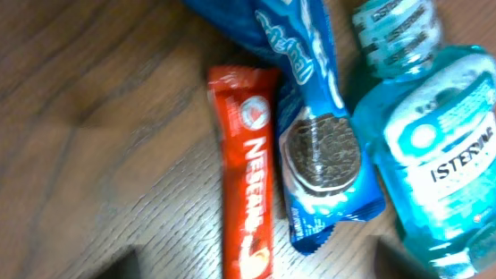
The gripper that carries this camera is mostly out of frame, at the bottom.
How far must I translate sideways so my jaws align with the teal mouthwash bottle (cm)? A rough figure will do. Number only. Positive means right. 8
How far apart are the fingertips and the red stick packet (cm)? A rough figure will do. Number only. 8
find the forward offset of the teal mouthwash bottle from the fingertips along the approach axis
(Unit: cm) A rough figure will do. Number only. 6
